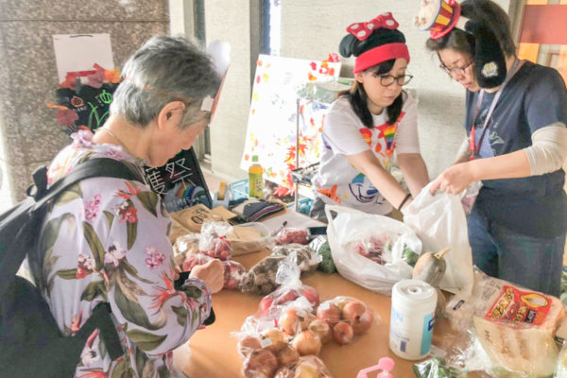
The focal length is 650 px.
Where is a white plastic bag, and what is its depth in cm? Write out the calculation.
Location: (442, 234)
Endpoints: (423, 188), (469, 293)
Size in the image = sqrt((469 - 423)^2 + (293 - 188)^2) = 115 px
True size: about 35.1 cm
Depth = focal length * true size / size in the image = 650 * 35.1 / 115 = 198.4 cm
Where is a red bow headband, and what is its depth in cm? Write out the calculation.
Location: (378, 50)
Endpoints: (375, 64), (379, 15)
Size in the image = sqrt((379 - 375)^2 + (64 - 15)^2) = 49 px
True size: about 17.7 cm
Depth = focal length * true size / size in the image = 650 * 17.7 / 49 = 234.8 cm
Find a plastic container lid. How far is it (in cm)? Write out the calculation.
Location: (414, 291)
Endpoints: (392, 288), (436, 294)
Size in the image = sqrt((436 - 392)^2 + (294 - 288)^2) = 44 px
True size: about 11.2 cm
Depth = focal length * true size / size in the image = 650 * 11.2 / 44 = 165.5 cm
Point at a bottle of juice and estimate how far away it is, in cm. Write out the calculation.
Location: (255, 179)
Endpoints: (254, 155), (257, 197)
Size in the image = sqrt((257 - 254)^2 + (197 - 155)^2) = 42 px
True size: about 18.4 cm
Depth = focal length * true size / size in the image = 650 * 18.4 / 42 = 284.8 cm
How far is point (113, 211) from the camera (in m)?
1.437
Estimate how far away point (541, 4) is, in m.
3.041
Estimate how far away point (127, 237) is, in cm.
144.5
